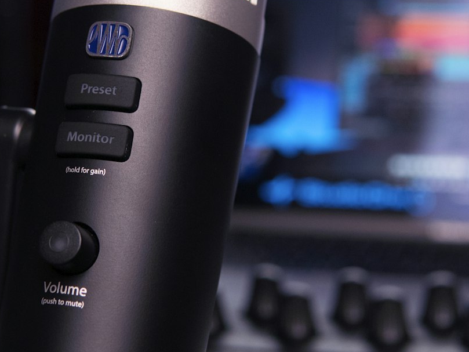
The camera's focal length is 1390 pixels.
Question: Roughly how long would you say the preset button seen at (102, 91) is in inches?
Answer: Approx. 0.8in.

